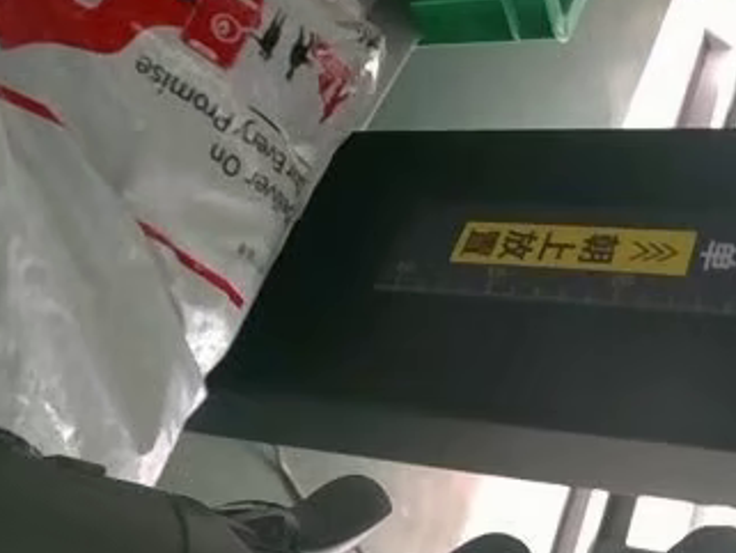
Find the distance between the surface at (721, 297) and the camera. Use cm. 31.6
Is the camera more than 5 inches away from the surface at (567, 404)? yes
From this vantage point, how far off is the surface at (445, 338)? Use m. 0.354
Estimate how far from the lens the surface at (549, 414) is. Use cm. 31.4
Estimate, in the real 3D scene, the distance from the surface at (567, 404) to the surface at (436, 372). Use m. 0.052
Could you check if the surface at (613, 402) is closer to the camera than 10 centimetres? no
